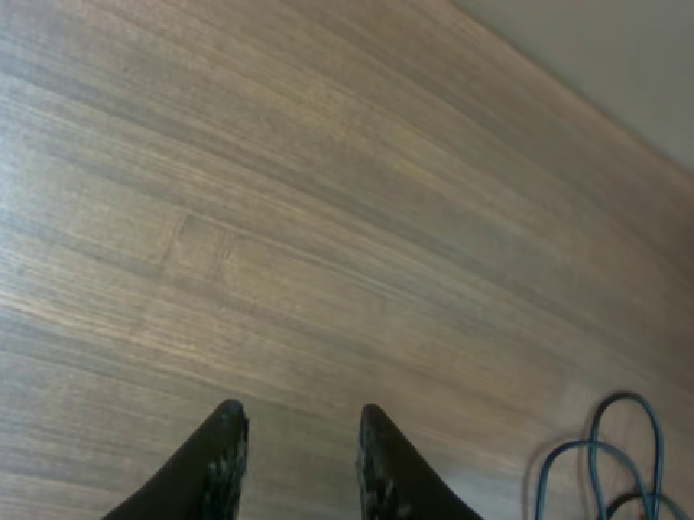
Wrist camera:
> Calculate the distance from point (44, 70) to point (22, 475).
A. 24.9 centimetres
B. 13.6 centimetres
A
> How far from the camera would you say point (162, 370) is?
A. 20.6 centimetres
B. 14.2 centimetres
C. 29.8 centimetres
C
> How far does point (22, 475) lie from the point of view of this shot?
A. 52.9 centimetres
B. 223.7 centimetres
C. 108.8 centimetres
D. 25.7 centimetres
D
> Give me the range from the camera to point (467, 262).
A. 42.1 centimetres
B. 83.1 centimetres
A
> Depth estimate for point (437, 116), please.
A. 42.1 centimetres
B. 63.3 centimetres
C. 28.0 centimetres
A
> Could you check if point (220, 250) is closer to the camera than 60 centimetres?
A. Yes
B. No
A
